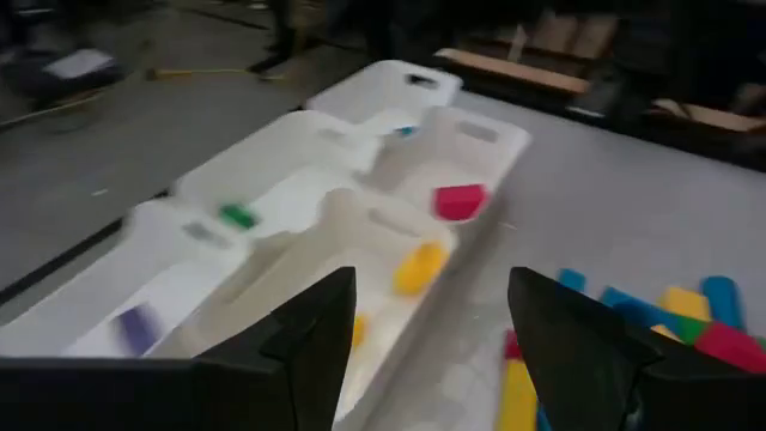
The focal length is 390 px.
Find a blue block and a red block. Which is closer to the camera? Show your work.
Blue block: at (716, 286), depth: about 36.2 cm
Red block: at (459, 201), depth: about 43.9 cm
Comparison: 36.2 < 43.9
Closer to the camera: blue block
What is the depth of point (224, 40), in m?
3.38
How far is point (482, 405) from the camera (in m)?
0.31
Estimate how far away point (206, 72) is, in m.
2.87
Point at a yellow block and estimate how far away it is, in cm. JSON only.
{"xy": [682, 301], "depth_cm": 34.8}
